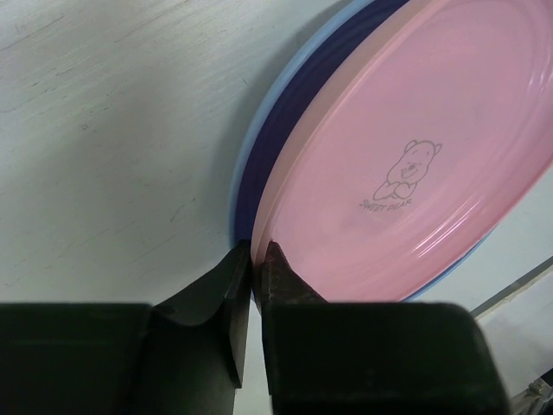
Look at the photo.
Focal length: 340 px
[request] Which way is the pink plate at pixel (425, 137) from the fingertips, left or right, and how far (millimeters)?
[reply] right 80 mm
[request] Quick one: depth of the pink plate at pixel (425, 137) (millimeters)?
[reply] 163 mm
